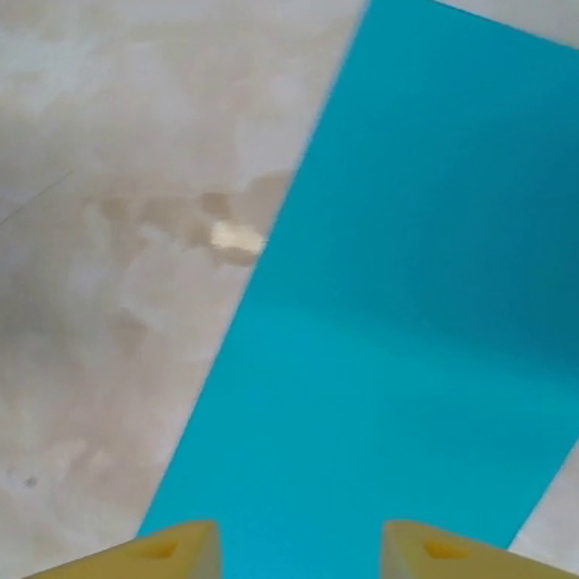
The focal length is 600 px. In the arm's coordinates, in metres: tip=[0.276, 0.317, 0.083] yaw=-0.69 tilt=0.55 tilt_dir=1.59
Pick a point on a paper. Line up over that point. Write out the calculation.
Paper: pixel (481, 300)
Going straight down, the gripper lands at: (400, 443)
Error right in the picture ~ 0.021 m
Error up in the picture ~ 0.038 m
Picture right, in the arm's axes = (cos(yaw), sin(yaw)) = (cos(-0.69), sin(-0.69)) = (0.771, -0.637)
Picture up, in the arm's axes = (-sin(yaw), cos(yaw)) = (0.637, 0.771)
Move = error right * picture right + error up * picture up = 0.021 * (0.771, -0.637) + 0.038 * (0.637, 0.771) = (0.040, 0.016) m
Goal = tip + move = (0.276, 0.317) + (0.040, 0.016) = (0.316, 0.333) m
Length of the move = sqrt(0.040**2 + 0.016**2) = 0.043 m
Already lined up (within 0.02 m)? 0.043 >= 0.02, so no
